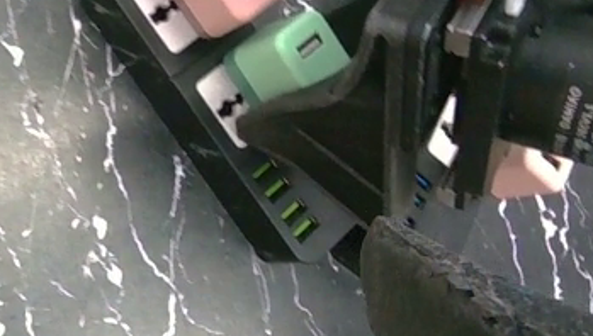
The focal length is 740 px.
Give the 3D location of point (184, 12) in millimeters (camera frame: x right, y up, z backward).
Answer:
(-47, 64, -300)

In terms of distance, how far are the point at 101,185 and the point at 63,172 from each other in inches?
0.69

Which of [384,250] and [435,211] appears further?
[435,211]

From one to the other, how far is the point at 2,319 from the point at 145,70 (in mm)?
121

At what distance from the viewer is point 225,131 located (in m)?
0.314

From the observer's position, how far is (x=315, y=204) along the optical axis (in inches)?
13.14

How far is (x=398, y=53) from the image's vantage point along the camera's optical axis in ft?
0.699

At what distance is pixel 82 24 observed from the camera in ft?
1.028

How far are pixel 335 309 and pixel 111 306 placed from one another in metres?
0.115

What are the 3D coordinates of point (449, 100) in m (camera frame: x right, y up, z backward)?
(0.047, 0.022, -0.247)

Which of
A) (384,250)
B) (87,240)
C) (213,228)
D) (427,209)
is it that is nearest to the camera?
(384,250)

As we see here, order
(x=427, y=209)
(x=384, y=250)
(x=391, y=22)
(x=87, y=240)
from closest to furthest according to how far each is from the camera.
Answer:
(x=384, y=250) < (x=391, y=22) < (x=87, y=240) < (x=427, y=209)

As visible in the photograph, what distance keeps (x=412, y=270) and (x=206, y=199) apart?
22.2cm

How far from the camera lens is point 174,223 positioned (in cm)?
32.9

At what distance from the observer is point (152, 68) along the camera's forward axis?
12.13 inches

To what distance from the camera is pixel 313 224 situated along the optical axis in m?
0.333

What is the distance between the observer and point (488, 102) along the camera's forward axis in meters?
0.230

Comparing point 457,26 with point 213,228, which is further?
point 213,228

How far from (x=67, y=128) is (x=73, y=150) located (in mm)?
10

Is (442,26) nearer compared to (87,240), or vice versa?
(442,26)

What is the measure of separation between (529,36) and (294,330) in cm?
18.4

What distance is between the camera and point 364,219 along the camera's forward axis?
298mm

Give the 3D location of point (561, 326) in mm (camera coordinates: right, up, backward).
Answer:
(31, -19, -96)
